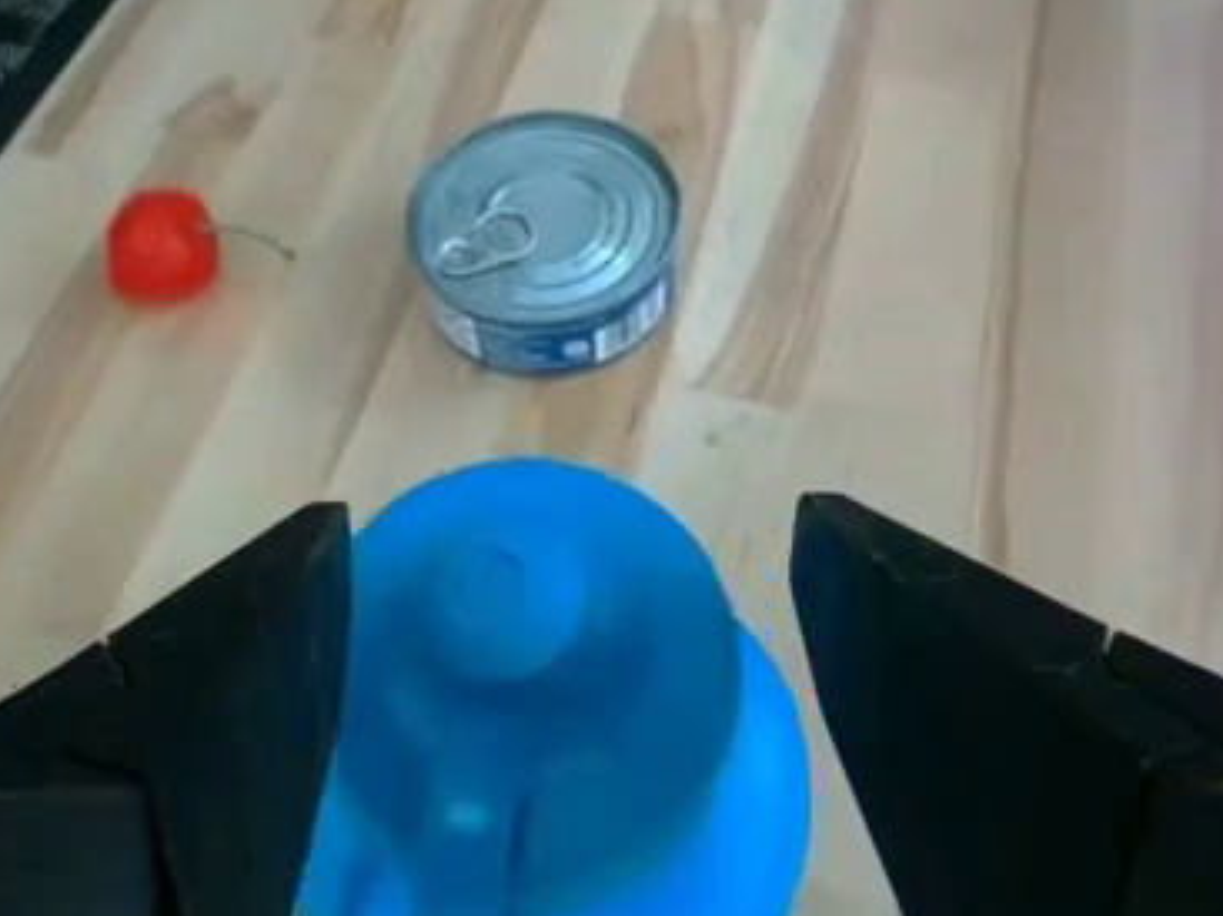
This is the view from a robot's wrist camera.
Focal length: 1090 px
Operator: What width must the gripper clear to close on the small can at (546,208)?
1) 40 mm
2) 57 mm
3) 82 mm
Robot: 3
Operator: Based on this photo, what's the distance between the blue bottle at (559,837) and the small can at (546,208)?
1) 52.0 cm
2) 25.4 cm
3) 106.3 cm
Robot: 2
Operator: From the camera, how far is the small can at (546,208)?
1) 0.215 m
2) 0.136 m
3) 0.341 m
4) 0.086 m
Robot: 3
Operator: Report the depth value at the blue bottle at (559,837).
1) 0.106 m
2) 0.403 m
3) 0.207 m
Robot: 1
